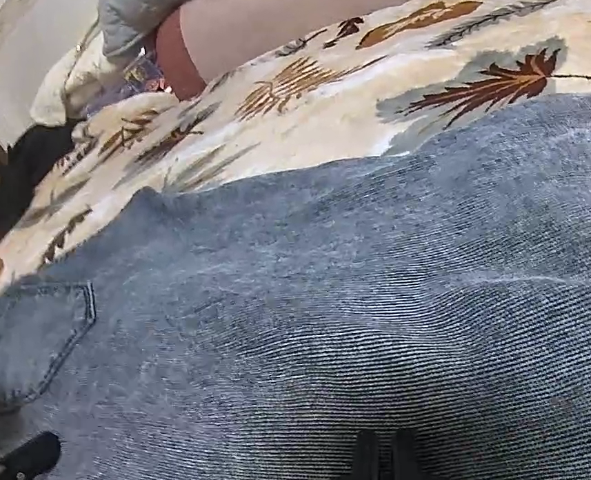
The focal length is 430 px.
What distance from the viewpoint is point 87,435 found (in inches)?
6.70

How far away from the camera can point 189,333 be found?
179mm

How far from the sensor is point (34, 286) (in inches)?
12.28

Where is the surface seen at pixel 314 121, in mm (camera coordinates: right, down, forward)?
(12, -91, 319)

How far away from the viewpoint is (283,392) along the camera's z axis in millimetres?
131

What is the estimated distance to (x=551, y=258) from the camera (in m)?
0.109

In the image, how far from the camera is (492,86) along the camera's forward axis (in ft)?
0.802

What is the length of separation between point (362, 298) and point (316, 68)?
36.1 centimetres

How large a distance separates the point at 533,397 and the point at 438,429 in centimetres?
2.6

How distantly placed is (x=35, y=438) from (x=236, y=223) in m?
0.161

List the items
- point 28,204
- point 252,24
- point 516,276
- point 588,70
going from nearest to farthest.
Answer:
point 516,276 → point 588,70 → point 252,24 → point 28,204

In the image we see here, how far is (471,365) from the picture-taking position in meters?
0.102

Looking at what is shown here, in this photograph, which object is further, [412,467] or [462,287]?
[462,287]

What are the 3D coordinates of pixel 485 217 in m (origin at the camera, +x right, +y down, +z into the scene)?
(0.064, -0.010, 0.136)

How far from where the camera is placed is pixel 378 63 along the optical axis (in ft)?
1.161

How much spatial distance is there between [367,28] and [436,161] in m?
0.408

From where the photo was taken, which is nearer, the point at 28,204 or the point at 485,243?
the point at 485,243

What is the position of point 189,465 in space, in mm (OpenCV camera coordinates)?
(-41, 76, 131)

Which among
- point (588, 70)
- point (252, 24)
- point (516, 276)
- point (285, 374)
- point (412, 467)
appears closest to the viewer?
point (412, 467)

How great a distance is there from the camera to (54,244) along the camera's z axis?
18.14 inches

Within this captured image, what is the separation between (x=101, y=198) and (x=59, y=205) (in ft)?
0.561

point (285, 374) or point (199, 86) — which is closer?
point (285, 374)

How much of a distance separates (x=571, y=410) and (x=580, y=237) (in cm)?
5.3
